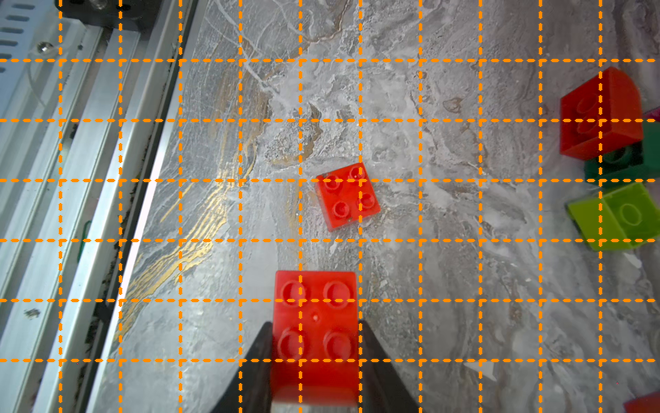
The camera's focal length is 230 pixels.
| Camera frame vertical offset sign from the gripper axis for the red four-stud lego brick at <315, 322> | Up |
